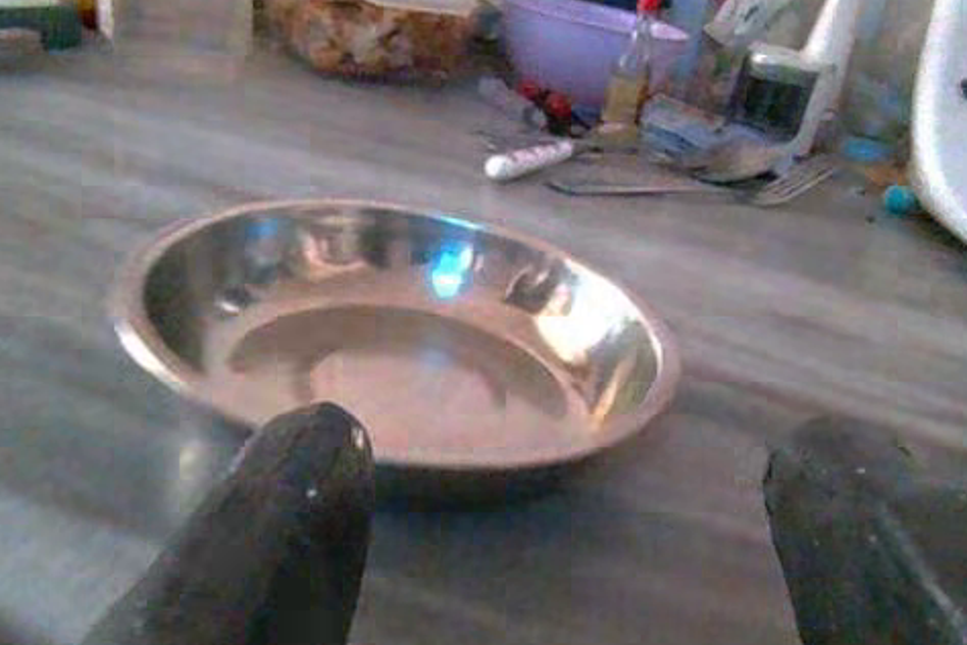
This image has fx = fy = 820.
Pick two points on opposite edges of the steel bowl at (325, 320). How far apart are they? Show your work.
Actual span ≈ 13.1 cm
Endpoints: (121, 273), (667, 400)
Span in pixels = √((667 - 121)² + (400 - 273)²) = 561 px
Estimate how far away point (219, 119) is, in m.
0.409
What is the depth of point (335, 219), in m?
0.249
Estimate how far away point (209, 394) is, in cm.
15.9
